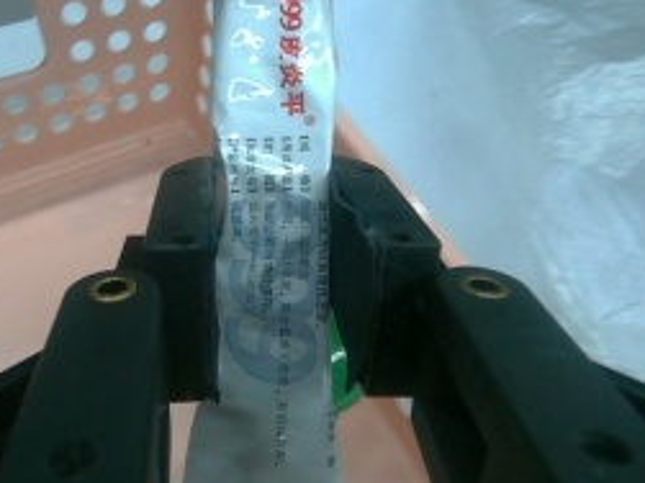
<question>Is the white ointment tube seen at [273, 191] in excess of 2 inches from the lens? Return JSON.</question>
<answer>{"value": true}</answer>
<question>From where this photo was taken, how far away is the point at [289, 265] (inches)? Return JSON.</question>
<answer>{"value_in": 3.8}</answer>
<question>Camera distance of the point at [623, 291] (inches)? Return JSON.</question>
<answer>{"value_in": 10.2}</answer>
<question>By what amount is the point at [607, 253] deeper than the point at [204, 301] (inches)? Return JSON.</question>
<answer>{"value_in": 7.4}</answer>
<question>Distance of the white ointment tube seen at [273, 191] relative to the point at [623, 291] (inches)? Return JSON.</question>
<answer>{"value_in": 8.6}</answer>
